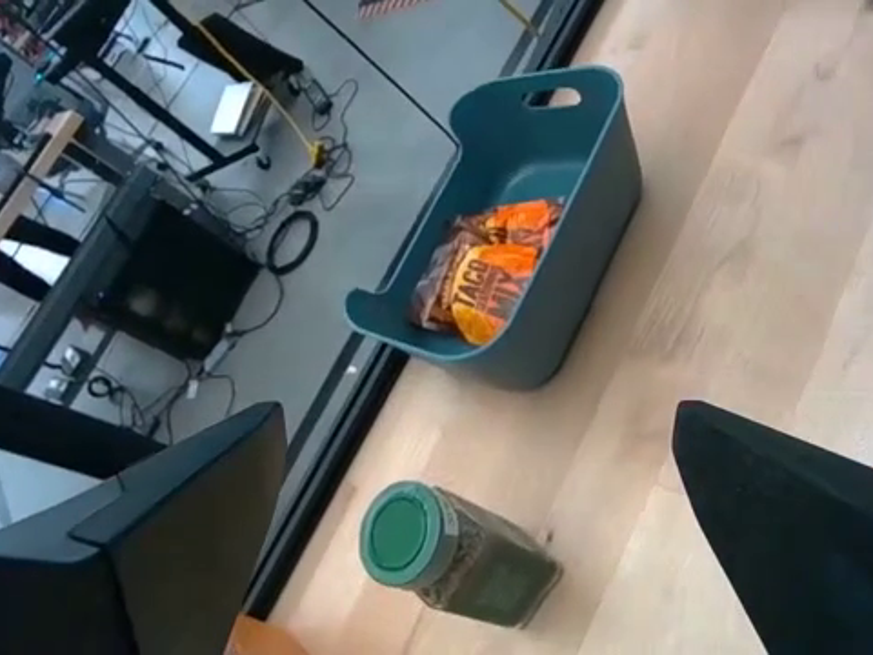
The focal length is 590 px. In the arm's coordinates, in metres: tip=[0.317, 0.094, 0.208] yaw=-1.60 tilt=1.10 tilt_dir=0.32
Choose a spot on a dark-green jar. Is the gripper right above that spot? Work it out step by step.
Dark-green jar: pixel (442, 548)
Spot straight below the gripper: (728, 625)
Offset right in the image: about -0.085 m
Offset up in the image: about 0.024 m
Image right, in the arm's axes = (cos(yaw), sin(yaw)) = (cos(-1.60), sin(-1.60)) = (-0.029, -1.000)
Image up, in the arm's axes = (-sin(yaw), cos(yaw)) = (1.000, -0.029)
Move = offset right * image right + offset up * image up = -0.085 * (-0.029, -1.000) + 0.024 * (1.000, -0.029) = (0.026, 0.084) m
New position = tip + move = (0.317, 0.094) + (0.026, 0.084) = (0.343, 0.178) m
Length of the move = sqrt(0.026^2 + 0.084^2) = 0.088 m
Lined up (within 0.02 m)? 0.088 >= 0.02, so no
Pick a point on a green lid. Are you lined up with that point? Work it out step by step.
Green lid: pixel (410, 519)
Spot straight below the gripper: (728, 625)
Offset right in the image: about -0.098 m
Offset up in the image: about 0.036 m
Image right, in the arm's axes = (cos(yaw), sin(yaw)) = (cos(-1.60), sin(-1.60)) = (-0.029, -1.000)
Image up, in the arm's axes = (-sin(yaw), cos(yaw)) = (1.000, -0.029)
Move = offset right * image right + offset up * image up = -0.098 * (-0.029, -1.000) + 0.036 * (1.000, -0.029) = (0.039, 0.097) m
New position = tip + move = (0.317, 0.094) + (0.039, 0.097) = (0.356, 0.191) m
Length of the move = sqrt(0.039^2 + 0.097^2) = 0.105 m
Lined up (within 0.02 m)? 0.105 >= 0.02, so no
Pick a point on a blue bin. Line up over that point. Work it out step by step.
Blue bin: pixel (539, 151)
Spot straight below the gripper: (728, 625)
Offset right in the image: about -0.034 m
Offset up in the image: about 0.325 m
Image right, in the arm's axes = (cos(yaw), sin(yaw)) = (cos(-1.60), sin(-1.60)) = (-0.029, -1.000)
Image up, in the arm's axes = (-sin(yaw), cos(yaw)) = (1.000, -0.029)
Move = offset right * image right + offset up * image up = -0.034 * (-0.029, -1.000) + 0.325 * (1.000, -0.029) = (0.326, 0.025) m
New position = tip + move = (0.317, 0.094) + (0.326, 0.025) = (0.643, 0.119) m
Length of the move = sqrt(0.326^2 + 0.025^2) = 0.327 m
Lined up before the move (within 0.02 m)? 0.327 >= 0.02, so no
